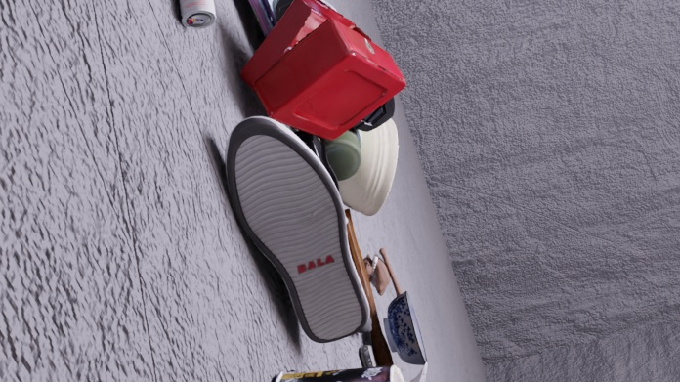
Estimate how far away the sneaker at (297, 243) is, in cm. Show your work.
Opposite edges: (251, 116), (340, 338)
Real span parallel to the image plane ≈ 24.4 cm
Apparent span = √((340 − 251)² + (338 − 116)²) = 239 px
Focal length ≈ 900 px
Depth = focal length × real span ÷ apparent span = 900 × 24.4 ÷ 239 = 91.9 cm
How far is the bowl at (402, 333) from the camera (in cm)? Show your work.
Opposite edges: (397, 294), (419, 365)
Real span parallel to the image plane ≈ 11.0 cm
Apparent span = √((419 − 397)² + (365 − 294)²) = 74 px
Depth = focal length × real span ÷ apparent span = 900 × 11.0 ÷ 74 = 133.8 cm
